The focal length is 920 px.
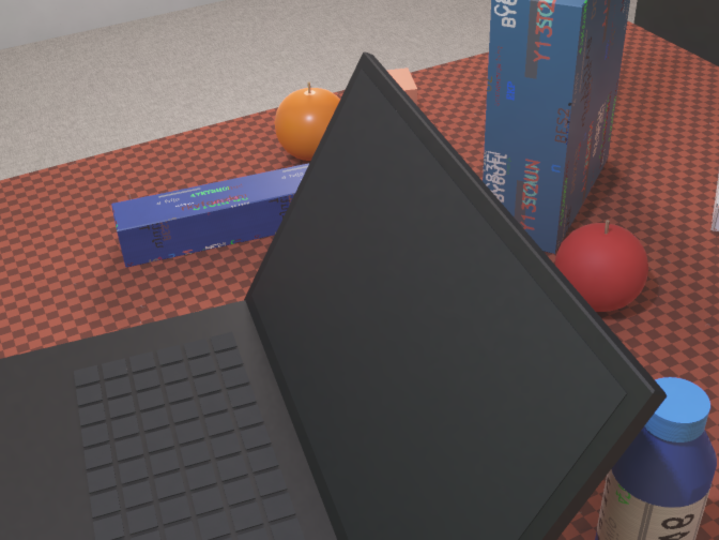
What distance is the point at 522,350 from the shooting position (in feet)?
1.341

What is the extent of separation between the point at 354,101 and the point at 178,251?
0.750ft

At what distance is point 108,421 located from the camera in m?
0.586

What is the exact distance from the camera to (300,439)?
22.27 inches

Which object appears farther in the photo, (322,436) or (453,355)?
(322,436)

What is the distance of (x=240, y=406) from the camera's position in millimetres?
592

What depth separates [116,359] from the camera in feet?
2.074

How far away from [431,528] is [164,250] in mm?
382

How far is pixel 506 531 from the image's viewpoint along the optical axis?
394 millimetres

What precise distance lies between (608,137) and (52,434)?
52.4 centimetres

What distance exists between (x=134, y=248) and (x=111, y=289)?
0.126 feet

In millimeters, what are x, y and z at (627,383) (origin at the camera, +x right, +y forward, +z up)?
(103, 355, -44)

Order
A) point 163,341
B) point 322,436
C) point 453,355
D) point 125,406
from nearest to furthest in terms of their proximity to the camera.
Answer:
1. point 453,355
2. point 322,436
3. point 125,406
4. point 163,341

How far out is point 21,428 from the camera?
0.584 meters

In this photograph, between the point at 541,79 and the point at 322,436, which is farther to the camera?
the point at 541,79

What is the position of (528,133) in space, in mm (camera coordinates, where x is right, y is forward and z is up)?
(124, 676, 100)

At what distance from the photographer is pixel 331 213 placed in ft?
1.931
